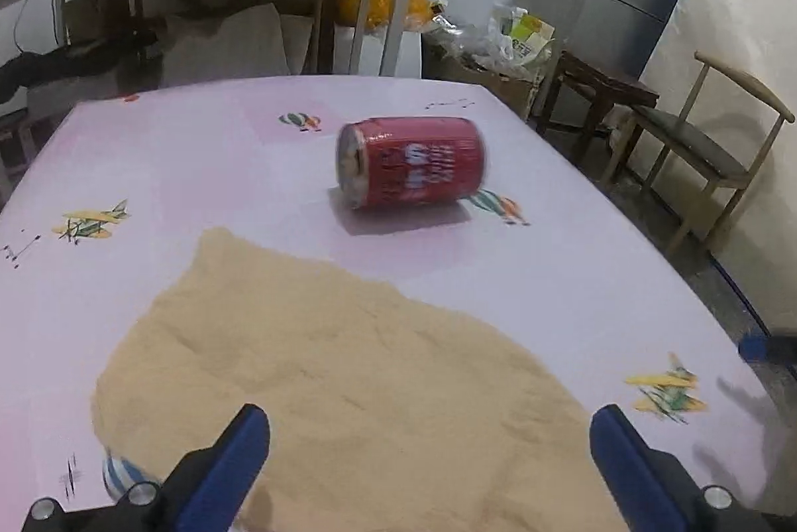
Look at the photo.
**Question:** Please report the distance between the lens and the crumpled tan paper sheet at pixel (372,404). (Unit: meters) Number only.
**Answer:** 0.19

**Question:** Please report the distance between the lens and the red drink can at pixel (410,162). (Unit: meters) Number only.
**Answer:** 0.26

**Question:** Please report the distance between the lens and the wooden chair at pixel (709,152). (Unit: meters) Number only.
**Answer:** 0.99

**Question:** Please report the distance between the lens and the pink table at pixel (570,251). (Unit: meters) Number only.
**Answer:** 0.31

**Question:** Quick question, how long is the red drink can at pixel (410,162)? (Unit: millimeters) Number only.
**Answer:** 108

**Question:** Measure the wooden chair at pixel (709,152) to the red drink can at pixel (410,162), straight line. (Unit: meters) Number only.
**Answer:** 1.22

